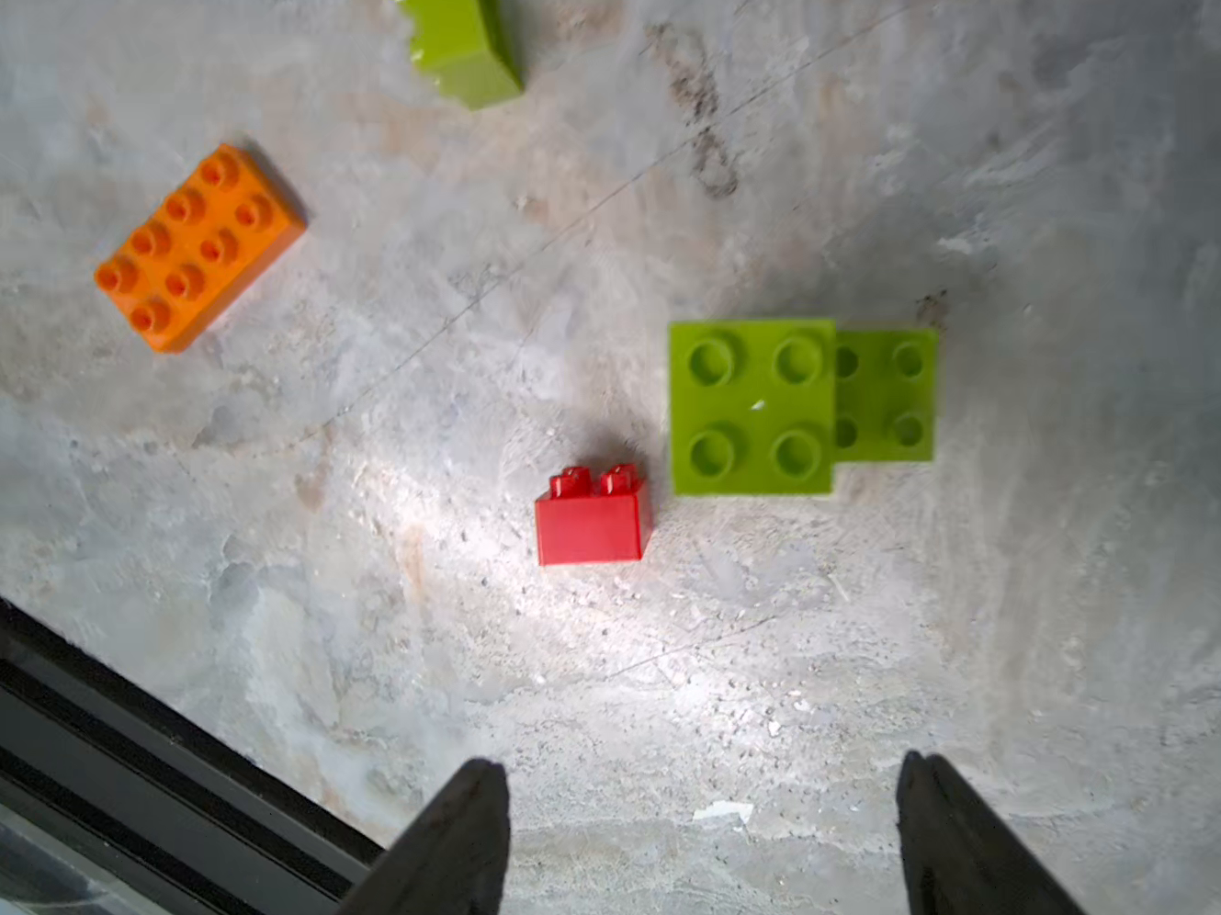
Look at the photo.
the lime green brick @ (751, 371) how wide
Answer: Probably around 3.8 cm.
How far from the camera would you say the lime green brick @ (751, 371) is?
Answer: 14.5 cm.
